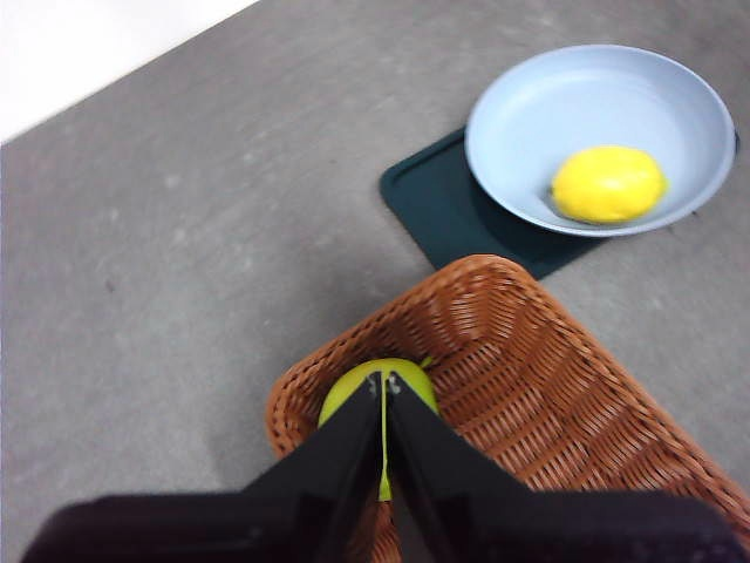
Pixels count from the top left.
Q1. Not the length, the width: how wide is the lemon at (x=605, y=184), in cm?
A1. 5.7 centimetres.

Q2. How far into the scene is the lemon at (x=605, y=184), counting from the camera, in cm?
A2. 38.8 centimetres.

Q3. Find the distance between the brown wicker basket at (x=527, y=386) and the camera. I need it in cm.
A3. 37.1 centimetres.

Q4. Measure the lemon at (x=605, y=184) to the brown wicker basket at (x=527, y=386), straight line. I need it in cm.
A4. 15.6 centimetres.

